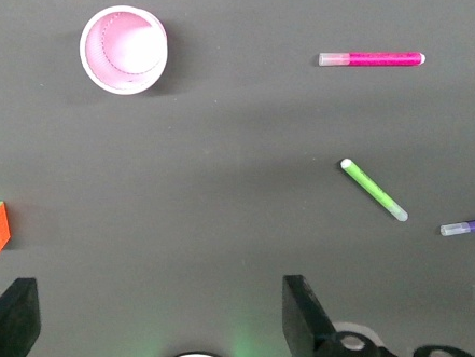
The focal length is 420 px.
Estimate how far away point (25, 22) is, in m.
0.513
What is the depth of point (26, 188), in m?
0.585
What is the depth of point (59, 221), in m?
0.603
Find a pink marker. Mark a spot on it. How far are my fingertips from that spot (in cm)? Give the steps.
Where the fingertips would meet: pixel (162, 304), depth ≈ 16.4 cm
Pink marker: pixel (411, 57), depth ≈ 52.9 cm
Forward = object depth - fingertip depth = 52.9 - 16.4 = 36.5 cm
Right of the fingertips ≈ 29.5 cm
Down from the fingertips ≈ -17.5 cm
Straight-line distance = √(forward² + right² + down²) = √(36.5² + 29.5² + (-17.5)²) = 50.1 cm
